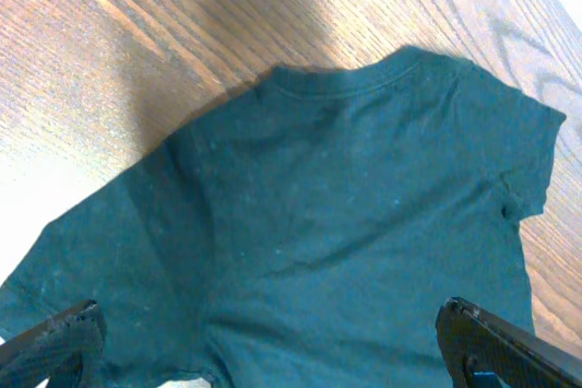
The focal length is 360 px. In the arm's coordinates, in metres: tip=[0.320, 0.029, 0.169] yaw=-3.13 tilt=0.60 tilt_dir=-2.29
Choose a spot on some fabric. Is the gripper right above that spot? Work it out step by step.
Fabric: at (271, 253)
Where the gripper would land: (168, 230)
Offset right in the picture ~ 0.083 m
Offset up in the picture ~ -0.022 m
Picture right, in the arm's axes = (cos(yaw), sin(yaw)) = (cos(-3.13), sin(-3.13)) = (-1.000, -0.012)
Picture up, in the arm's axes = (-sin(yaw), cos(yaw)) = (0.012, -1.000)
Move = offset right * picture right + offset up * picture up = 0.083 * (-1.000, -0.012) + (-0.022) * (0.012, -1.000) = (-0.083, 0.021) m
Goal = tip + move = (0.320, 0.029) + (-0.083, 0.021) = (0.237, 0.050) m
Distance to move = sqrt((-0.083)**2 + 0.021**2) = 0.086 m
Lined up (within 0.02 m)? 0.086 >= 0.02, so no
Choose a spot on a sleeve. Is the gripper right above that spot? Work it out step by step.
Sleeve: at (511, 125)
Where the gripper would land: (168, 230)
Offset right in the picture ~ 0.384 m
Offset up in the picture ~ 0.108 m
Picture right, in the arm's axes = (cos(yaw), sin(yaw)) = (cos(-3.13), sin(-3.13)) = (-1.000, -0.012)
Picture up, in the arm's axes = (-sin(yaw), cos(yaw)) = (0.012, -1.000)
Move = offset right * picture right + offset up * picture up = 0.384 * (-1.000, -0.012) + 0.108 * (0.012, -1.000) = (-0.383, -0.113) m
Goal = tip + move = (0.320, 0.029) + (-0.383, -0.113) = (-0.063, -0.084) m
Distance to move = sqrt((-0.383)**2 + (-0.113)**2) = 0.399 m
Lined up (within 0.02 m)? 0.399 >= 0.02, so no
